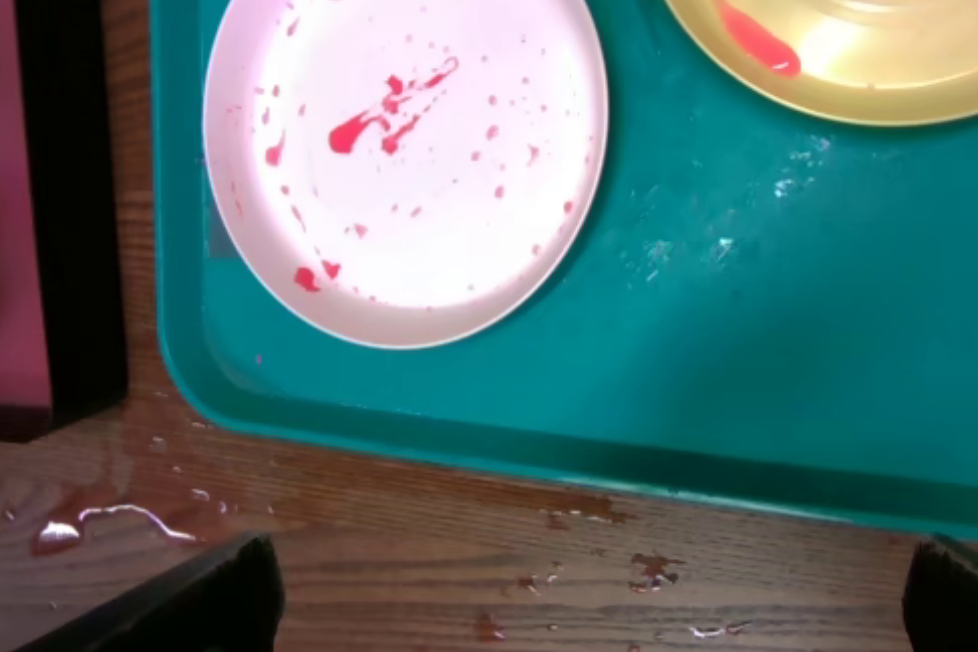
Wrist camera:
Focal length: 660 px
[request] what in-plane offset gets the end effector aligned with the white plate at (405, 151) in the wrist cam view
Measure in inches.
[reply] 3.2 inches left and 0.9 inches up should do it.
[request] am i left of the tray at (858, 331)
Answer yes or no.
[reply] Yes
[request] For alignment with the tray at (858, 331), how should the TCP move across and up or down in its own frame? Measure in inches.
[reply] To line the gripper up with the tray at (858, 331) in its own frame, it should move 4.0 inches right and 1.3 inches down.
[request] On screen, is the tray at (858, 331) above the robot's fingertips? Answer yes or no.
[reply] Yes.
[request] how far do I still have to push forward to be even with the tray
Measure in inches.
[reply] I'd say 6.1 inches.
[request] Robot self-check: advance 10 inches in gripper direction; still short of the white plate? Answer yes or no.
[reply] No
